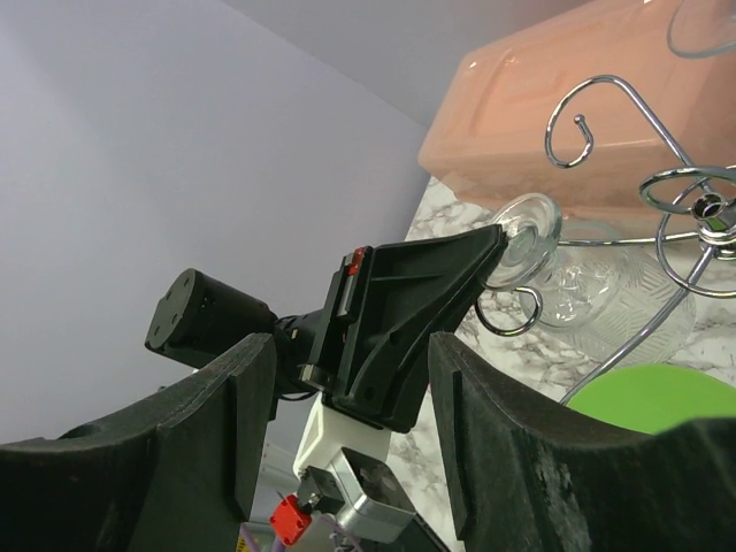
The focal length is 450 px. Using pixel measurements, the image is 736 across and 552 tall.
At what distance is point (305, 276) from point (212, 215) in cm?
24.2

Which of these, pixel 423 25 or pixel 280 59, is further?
pixel 280 59

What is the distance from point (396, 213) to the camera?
111.7 centimetres

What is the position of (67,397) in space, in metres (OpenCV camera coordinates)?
(-0.583, 0.228, 0.857)

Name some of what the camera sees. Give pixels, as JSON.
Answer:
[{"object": "rack", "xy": [690, 208]}]

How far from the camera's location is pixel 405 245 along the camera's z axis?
271 mm

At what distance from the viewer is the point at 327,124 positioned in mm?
1021

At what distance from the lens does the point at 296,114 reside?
0.987 metres

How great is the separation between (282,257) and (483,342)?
49.6 cm

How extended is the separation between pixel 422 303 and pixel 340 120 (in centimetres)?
87.2

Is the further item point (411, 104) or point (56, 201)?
point (411, 104)

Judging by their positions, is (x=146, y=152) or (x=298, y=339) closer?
(x=298, y=339)

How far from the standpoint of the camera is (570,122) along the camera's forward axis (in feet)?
1.432

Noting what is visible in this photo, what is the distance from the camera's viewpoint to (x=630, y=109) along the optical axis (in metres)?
0.376

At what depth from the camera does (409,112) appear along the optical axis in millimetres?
1073

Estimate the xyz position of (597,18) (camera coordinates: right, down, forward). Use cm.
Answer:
(23.2, -26.6, 45.7)

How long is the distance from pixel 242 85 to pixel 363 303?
32.69 inches

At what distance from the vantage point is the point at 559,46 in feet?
1.627
